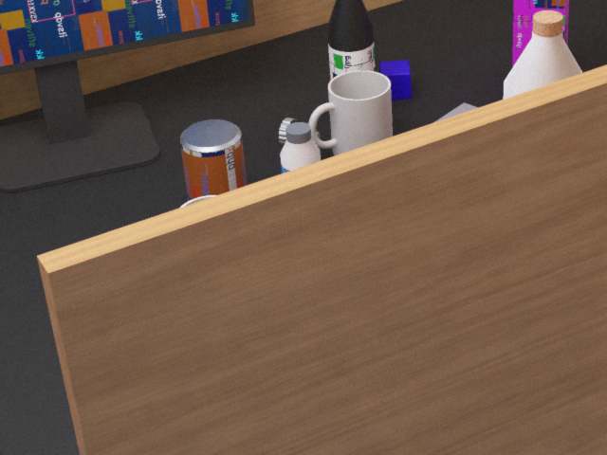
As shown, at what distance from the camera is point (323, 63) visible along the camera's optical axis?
203.8 cm

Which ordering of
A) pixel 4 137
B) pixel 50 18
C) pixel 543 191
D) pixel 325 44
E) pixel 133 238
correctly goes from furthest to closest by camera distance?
pixel 325 44, pixel 4 137, pixel 50 18, pixel 543 191, pixel 133 238

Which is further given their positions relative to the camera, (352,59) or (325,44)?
(325,44)

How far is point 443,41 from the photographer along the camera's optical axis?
2.07m

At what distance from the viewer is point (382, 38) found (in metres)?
2.09

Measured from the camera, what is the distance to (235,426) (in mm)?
907

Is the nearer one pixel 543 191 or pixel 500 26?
pixel 543 191

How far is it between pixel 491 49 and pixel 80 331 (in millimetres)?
1332

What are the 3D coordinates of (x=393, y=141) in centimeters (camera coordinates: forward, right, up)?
(87.4, 5.6, 5.4)

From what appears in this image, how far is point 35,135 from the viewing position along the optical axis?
6.244 feet

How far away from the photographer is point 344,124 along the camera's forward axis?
5.826 feet

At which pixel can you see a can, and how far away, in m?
(212, 158), 1.652 m

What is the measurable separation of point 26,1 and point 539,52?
2.235ft

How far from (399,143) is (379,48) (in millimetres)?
1215

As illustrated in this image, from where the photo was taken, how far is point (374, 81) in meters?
1.81

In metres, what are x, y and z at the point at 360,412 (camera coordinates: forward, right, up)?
(0.958, 0.039, -0.127)

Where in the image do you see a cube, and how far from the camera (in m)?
(397, 78), 1.915 m

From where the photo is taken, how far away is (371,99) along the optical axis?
1751 mm

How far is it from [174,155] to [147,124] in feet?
0.27
